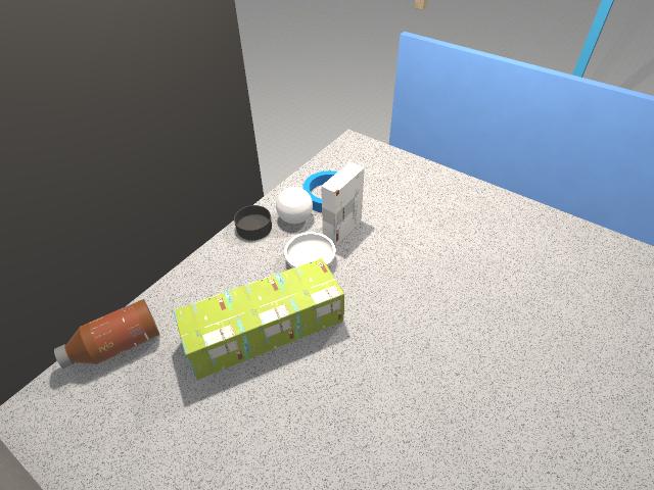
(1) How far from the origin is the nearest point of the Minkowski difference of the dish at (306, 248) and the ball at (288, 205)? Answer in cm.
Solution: 3.2 cm.
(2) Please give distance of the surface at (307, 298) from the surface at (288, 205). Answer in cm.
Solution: 21.4 cm.
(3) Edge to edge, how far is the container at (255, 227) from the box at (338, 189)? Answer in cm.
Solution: 9.7 cm.
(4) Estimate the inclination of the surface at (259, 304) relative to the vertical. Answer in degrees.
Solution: 90°.
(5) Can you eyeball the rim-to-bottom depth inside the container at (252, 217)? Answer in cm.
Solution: 2.1 cm.
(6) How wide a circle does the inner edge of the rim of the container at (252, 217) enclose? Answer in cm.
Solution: 6.3 cm.
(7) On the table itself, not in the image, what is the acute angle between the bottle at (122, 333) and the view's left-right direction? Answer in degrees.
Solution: 32°.
